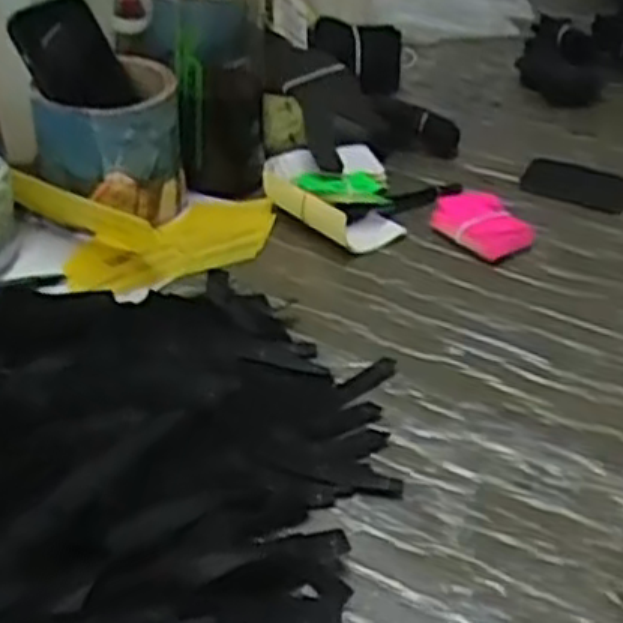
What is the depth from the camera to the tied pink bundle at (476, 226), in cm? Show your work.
Opposite edges: (438, 197), (525, 250)
Actual size across the view: about 7.9 cm
Size in the image = sqrt((525 - 438)^2 + (250 - 197)^2) = 102 px
Focal length: about 980 px
Depth = focal length * actual size / size in the image = 980 * 7.9 / 102 = 75.9 cm
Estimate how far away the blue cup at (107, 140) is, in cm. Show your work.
Opposite edges: (124, 54), (124, 212)
Actual size across the view: about 12.0 cm
Size in the image = 212 - 54 = 158 px
Depth = focal length * actual size / size in the image = 980 * 12.0 / 158 = 74.4 cm
